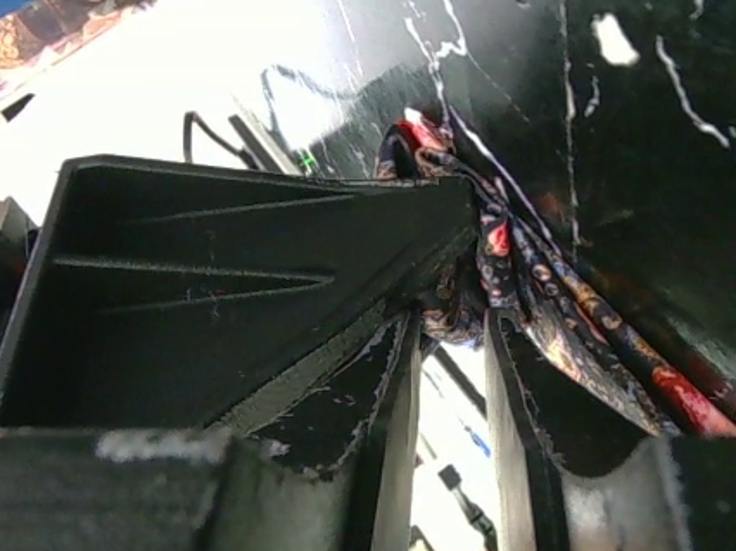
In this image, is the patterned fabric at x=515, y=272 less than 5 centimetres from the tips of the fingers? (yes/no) Yes
